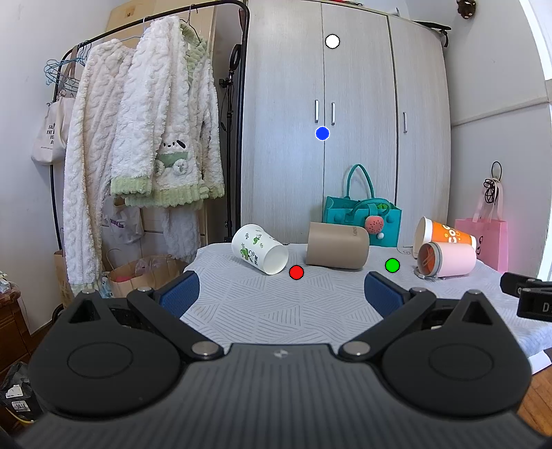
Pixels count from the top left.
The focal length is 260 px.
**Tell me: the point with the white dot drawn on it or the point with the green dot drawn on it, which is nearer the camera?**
point with the green dot drawn on it

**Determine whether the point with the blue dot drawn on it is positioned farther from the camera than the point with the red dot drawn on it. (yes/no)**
yes

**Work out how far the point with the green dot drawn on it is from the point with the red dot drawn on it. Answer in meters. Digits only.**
0.189

